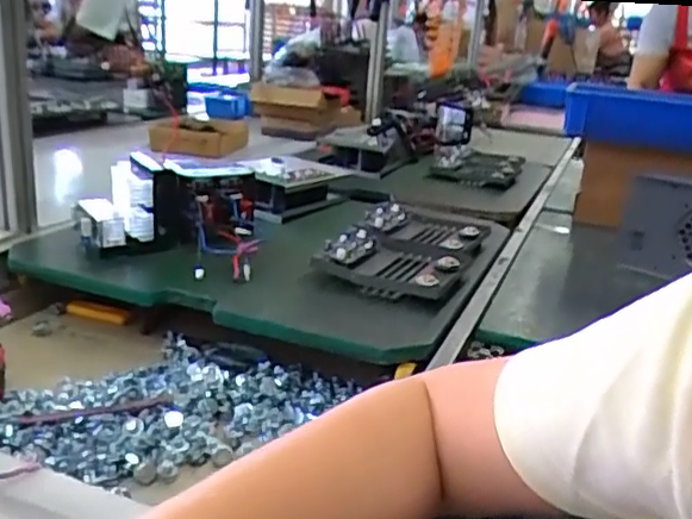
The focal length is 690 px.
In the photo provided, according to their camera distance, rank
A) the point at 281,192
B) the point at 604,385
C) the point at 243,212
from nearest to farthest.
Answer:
the point at 604,385
the point at 243,212
the point at 281,192

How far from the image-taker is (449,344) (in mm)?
767

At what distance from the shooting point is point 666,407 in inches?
10.58

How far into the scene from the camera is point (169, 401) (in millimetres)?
724

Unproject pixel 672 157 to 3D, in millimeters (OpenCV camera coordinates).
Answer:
(598, -187, 1245)

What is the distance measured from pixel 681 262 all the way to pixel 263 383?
713mm

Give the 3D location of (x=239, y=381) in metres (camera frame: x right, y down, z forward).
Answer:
(-0.119, 0.137, 0.782)

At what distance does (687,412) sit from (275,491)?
0.18 meters

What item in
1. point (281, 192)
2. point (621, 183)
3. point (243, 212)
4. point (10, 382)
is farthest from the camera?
point (621, 183)

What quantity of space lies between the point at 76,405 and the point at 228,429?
161mm

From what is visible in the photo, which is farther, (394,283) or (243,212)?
(243,212)

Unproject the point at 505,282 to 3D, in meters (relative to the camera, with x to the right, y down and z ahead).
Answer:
(0.229, 0.033, 0.984)

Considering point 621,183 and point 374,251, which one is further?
point 621,183

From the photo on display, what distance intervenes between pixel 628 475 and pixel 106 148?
1.79 meters

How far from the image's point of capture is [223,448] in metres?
0.68

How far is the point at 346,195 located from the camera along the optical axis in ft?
4.35

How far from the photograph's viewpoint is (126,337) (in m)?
0.90

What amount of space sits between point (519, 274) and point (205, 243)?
467 mm

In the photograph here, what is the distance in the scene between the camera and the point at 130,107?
77.54 inches

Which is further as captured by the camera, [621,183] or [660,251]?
[621,183]

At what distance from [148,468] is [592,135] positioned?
986 millimetres

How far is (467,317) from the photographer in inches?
33.27

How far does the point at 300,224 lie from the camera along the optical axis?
119.9cm
